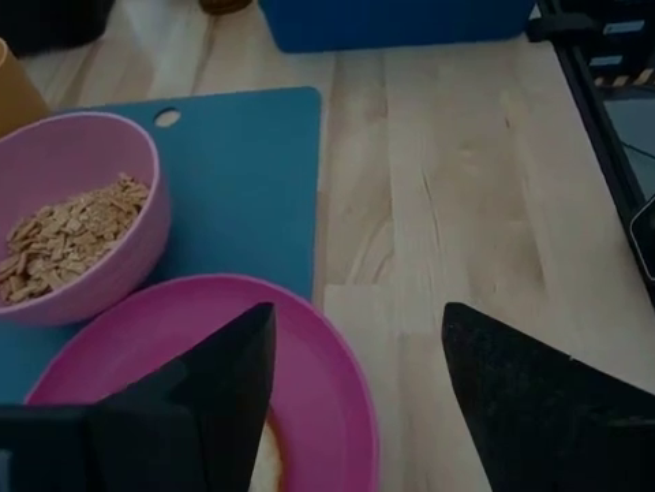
Input: Relative to the hand, does the pink bowl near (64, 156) fall on the left or right?
Output: Left
Input: image from the wrist: is it up or down to get on the pink bowl
Output: Up
Input: How far is it, along the gripper's heading, from the fingertips to the pink bowl?
Output: 225mm
